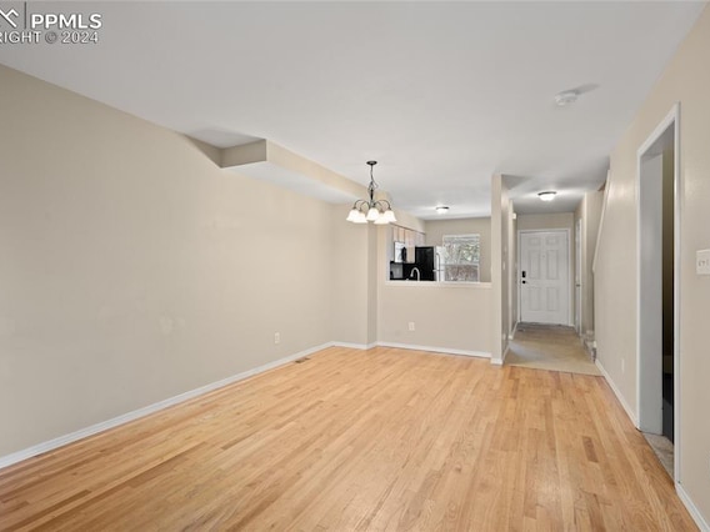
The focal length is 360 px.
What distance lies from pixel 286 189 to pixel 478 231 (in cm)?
562

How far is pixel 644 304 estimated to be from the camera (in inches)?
108

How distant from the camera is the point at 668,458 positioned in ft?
7.69

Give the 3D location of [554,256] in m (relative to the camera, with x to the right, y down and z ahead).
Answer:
(4.19, -0.20, 7.75)

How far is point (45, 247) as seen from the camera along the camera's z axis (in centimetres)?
236

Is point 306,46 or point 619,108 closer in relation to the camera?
point 306,46

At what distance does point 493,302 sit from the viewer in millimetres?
4839

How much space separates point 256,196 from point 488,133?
254 centimetres

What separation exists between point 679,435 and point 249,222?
388 centimetres

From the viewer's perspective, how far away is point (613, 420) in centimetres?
297

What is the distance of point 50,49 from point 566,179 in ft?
17.6

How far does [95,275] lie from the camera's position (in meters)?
2.63

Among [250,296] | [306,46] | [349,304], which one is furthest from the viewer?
[349,304]

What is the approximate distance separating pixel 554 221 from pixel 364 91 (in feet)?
21.8

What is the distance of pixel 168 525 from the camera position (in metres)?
1.69

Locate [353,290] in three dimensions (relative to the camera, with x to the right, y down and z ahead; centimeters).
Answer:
(-4, 37, 555)

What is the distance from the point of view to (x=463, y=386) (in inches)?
149

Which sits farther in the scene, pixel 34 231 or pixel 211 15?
pixel 34 231

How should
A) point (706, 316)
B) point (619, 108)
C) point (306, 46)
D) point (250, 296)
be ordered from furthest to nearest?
point (250, 296)
point (619, 108)
point (306, 46)
point (706, 316)

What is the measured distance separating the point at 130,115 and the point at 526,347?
230 inches

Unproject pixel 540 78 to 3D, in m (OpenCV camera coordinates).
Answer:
(1.19, -1.21, 2.36)

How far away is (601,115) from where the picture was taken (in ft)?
9.60

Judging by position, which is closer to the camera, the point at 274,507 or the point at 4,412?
the point at 274,507
